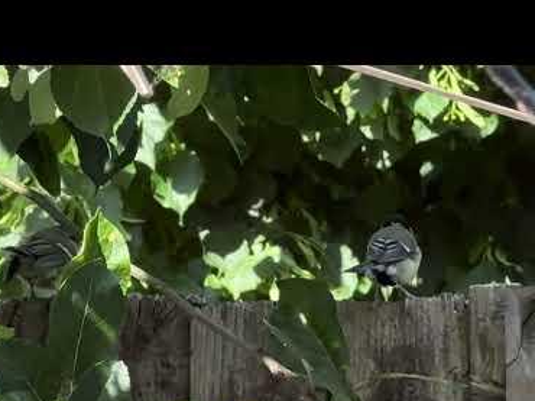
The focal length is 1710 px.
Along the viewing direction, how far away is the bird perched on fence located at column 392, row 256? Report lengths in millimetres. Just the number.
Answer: 2421
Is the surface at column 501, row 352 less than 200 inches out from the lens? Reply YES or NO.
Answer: YES.
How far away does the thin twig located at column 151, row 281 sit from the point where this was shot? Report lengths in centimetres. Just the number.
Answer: 151.1
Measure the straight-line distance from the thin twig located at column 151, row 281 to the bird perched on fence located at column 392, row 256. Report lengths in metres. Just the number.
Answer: 0.966
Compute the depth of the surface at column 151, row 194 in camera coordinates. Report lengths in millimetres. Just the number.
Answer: 2899
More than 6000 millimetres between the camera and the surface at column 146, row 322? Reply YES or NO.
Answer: NO.
